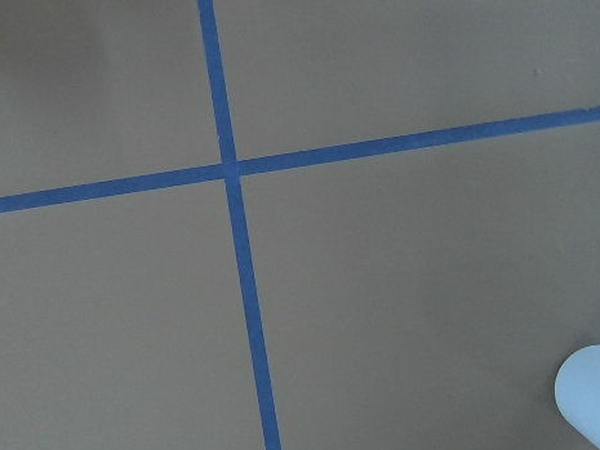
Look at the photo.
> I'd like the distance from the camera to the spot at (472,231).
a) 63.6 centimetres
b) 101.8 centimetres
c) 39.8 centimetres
c) 39.8 centimetres
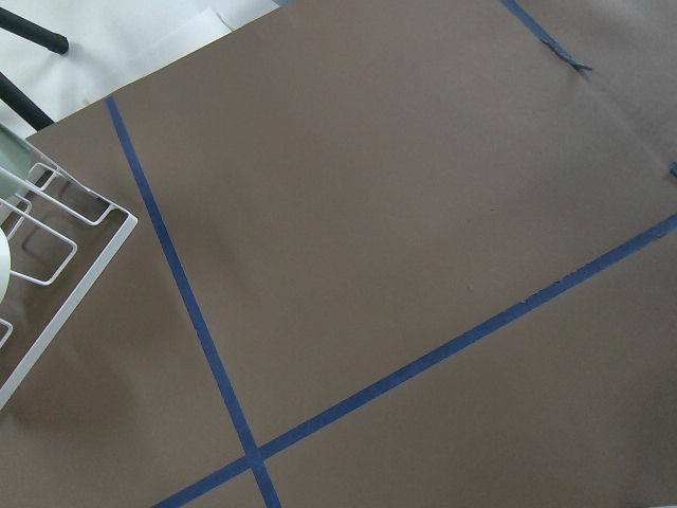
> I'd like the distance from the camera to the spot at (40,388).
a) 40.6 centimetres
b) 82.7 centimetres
a) 40.6 centimetres
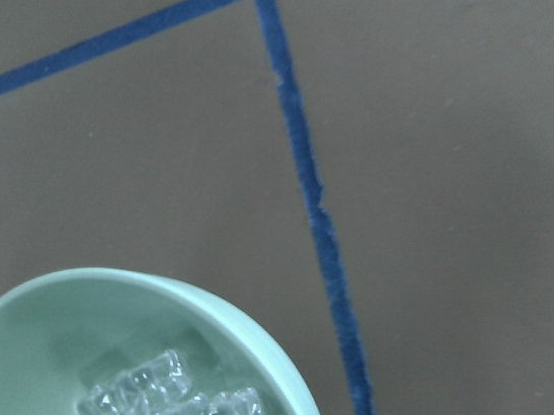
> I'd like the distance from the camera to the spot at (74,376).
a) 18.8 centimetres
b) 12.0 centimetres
a) 18.8 centimetres
